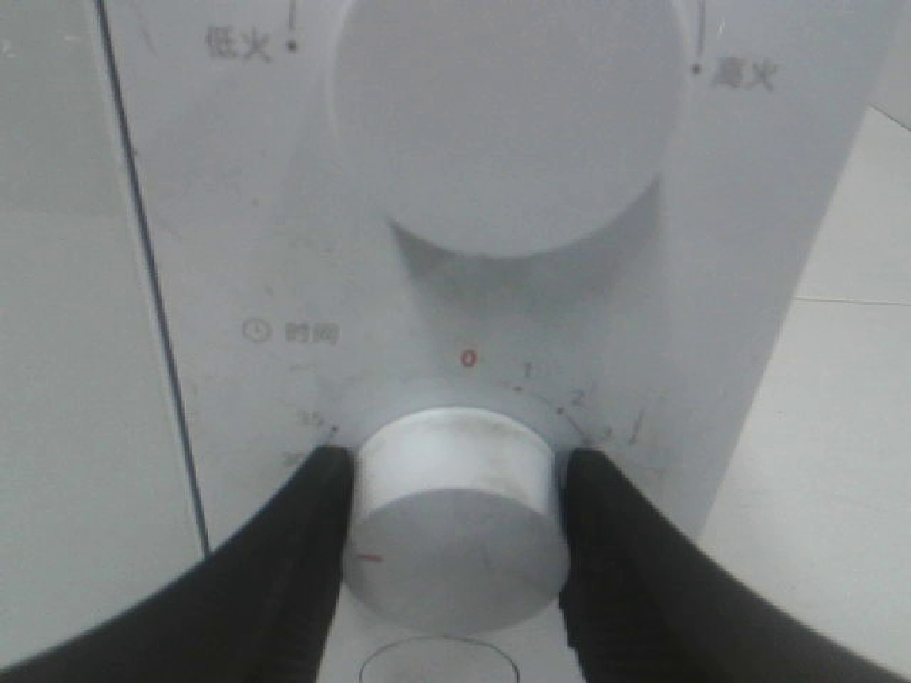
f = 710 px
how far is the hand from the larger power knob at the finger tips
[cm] My estimate: 7.0 centimeters.
